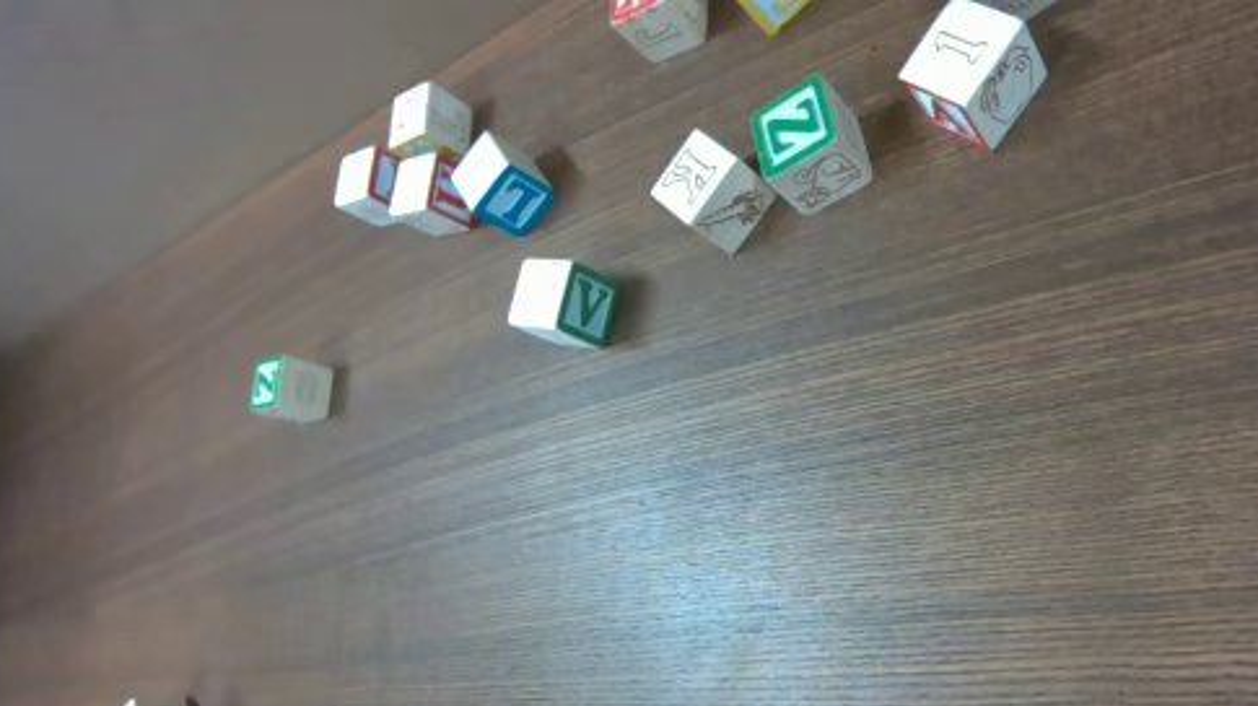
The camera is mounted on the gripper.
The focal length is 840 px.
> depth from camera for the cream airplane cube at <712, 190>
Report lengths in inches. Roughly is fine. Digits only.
12
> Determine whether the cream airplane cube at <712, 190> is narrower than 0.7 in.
No.
